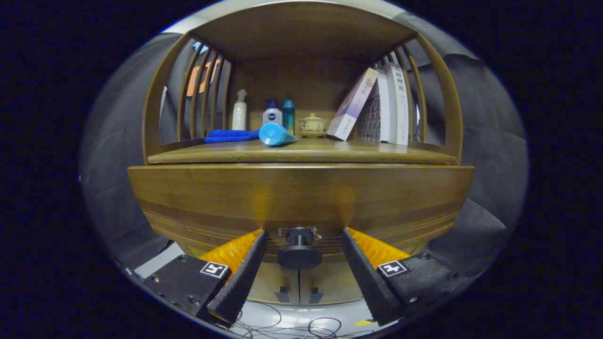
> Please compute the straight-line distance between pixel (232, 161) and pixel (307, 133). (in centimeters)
31.6 centimeters
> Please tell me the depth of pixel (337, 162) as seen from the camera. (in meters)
0.136 meters
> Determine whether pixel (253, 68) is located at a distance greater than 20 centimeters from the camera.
yep
